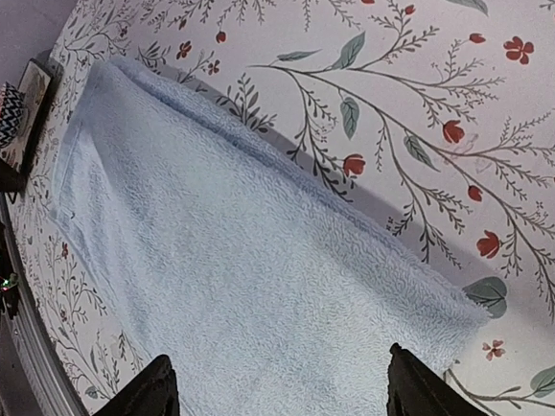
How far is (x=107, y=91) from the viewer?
25.2 centimetres

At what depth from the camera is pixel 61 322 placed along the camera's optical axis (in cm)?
31.0

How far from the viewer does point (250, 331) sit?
170mm

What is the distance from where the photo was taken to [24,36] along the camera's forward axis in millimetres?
428

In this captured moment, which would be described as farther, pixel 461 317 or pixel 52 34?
pixel 52 34

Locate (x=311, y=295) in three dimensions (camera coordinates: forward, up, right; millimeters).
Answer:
(156, -43, 16)

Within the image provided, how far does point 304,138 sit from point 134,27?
25.0 cm

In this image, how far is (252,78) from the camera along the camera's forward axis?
0.199 m

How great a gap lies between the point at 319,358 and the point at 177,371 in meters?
0.103

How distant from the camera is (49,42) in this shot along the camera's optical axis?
47.2cm

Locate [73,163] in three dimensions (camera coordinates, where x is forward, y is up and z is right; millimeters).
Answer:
(278, 43, -202)

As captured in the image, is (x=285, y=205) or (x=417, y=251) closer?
(x=417, y=251)

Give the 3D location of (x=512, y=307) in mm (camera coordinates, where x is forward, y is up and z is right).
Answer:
(117, -45, 106)

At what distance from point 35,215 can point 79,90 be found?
0.600ft

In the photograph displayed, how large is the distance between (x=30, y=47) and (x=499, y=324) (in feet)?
2.484

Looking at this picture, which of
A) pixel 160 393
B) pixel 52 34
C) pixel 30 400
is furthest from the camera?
pixel 52 34

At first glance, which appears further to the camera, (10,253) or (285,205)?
(10,253)

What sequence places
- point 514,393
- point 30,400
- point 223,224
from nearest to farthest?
1. point 514,393
2. point 223,224
3. point 30,400

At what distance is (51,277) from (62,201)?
11.1 cm

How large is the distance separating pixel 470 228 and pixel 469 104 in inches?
2.36

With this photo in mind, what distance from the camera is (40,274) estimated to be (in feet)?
1.143

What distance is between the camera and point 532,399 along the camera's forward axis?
104 mm

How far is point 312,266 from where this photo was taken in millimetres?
157
